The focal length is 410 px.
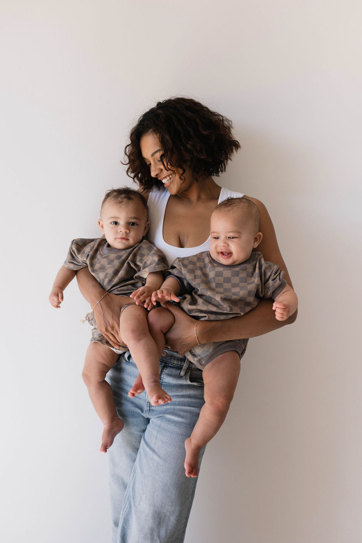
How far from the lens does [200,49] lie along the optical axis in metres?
1.88

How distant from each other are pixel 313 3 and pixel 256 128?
0.59 meters

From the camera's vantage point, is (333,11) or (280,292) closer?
(280,292)

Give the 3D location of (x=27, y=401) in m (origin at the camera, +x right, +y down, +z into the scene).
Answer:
(-0.72, 0.61, 1.92)

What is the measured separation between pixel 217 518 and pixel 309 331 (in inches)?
38.7

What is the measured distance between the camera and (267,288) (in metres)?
1.43

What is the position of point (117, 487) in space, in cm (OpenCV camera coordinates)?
(-25, 83, 159)

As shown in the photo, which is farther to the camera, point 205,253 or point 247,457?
point 247,457

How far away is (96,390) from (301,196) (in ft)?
3.97

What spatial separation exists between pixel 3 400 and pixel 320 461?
149cm

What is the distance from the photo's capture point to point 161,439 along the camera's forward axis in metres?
1.46

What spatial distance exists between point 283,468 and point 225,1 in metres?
2.15

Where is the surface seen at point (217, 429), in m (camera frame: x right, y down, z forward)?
(0.12, 0.52, 1.35)

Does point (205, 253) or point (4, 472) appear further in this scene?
point (4, 472)

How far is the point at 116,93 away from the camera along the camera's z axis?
188 cm

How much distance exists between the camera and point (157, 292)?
4.39 feet

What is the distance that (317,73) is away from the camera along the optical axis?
1833 millimetres

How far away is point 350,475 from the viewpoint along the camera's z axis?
1870 mm

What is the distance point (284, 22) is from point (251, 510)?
88.2 inches

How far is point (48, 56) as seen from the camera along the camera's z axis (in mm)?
1844

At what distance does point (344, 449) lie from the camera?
187cm
